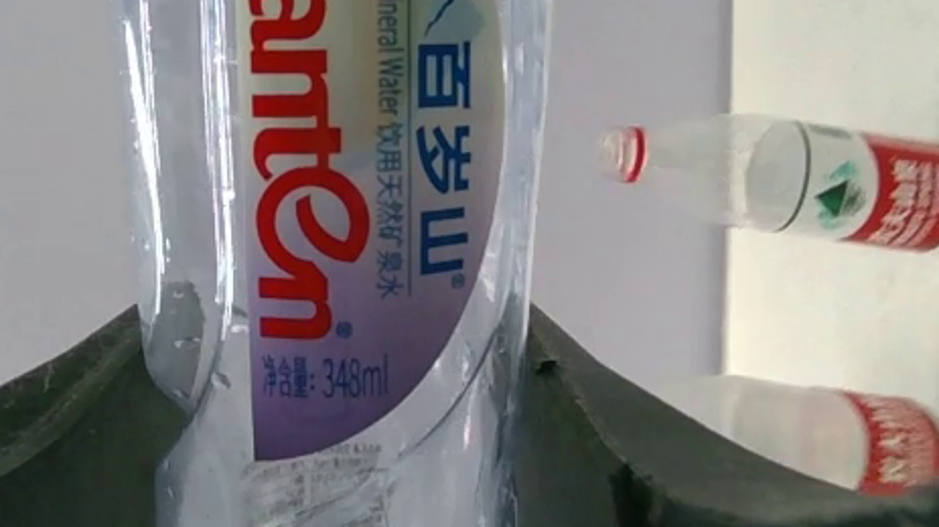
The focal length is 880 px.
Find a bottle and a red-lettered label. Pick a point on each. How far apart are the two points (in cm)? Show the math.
Bottle: at (765, 175), depth ≈ 46.4 cm
Red-lettered label: at (903, 434), depth ≈ 44.3 cm
Difference across the image ≈ 14.7 cm
Depth difference = 46.4 - 44.3 = 2.1 cm
Total distance = sqrt(difference across the image^2 + depth difference^2) = sqrt(14.7^2 + 2.1^2) = 14.8 cm
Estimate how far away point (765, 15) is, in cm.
77.1
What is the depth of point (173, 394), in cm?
10.3
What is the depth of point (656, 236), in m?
0.787
